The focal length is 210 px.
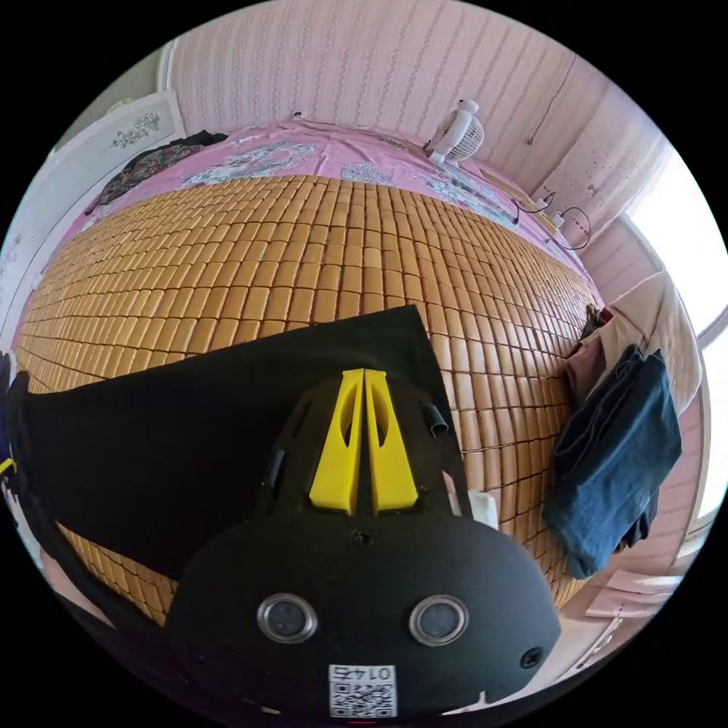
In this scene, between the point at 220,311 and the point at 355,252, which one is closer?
the point at 220,311

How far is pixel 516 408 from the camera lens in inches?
8.00

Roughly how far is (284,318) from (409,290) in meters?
0.139

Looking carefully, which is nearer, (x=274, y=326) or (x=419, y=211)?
(x=274, y=326)

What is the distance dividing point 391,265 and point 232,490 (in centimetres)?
27.6

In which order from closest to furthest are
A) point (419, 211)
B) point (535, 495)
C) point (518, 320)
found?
point (535, 495), point (518, 320), point (419, 211)

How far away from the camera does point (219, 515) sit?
0.375 ft

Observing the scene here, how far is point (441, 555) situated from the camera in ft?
0.125

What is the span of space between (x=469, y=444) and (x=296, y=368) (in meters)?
0.168

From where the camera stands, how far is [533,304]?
0.937ft

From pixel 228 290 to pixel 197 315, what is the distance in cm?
4.2

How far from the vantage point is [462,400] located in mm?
193

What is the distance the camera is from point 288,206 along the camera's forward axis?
0.856 feet

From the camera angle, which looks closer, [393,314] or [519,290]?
[393,314]

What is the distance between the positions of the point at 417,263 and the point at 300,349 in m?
0.193

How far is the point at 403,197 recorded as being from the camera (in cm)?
33.0

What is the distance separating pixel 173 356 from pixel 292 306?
13.1cm

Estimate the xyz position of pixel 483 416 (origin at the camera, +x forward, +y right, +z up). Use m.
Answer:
(0.191, 0.118, -0.046)

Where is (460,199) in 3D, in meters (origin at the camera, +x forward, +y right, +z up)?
(0.401, 0.240, 0.427)

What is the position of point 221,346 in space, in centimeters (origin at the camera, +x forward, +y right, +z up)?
(17.0, -13.3, 2.1)

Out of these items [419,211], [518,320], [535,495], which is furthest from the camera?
[419,211]

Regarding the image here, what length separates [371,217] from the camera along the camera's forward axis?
0.912 feet

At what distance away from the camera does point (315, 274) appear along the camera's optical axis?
0.711ft
